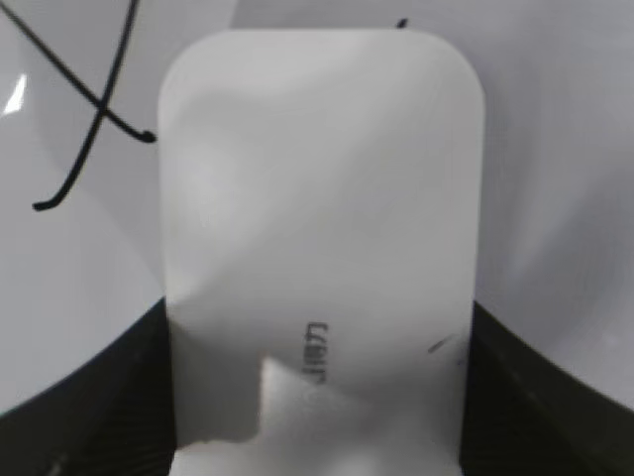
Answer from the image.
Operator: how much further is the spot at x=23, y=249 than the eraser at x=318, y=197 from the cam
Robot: My estimate is 1.6 inches.
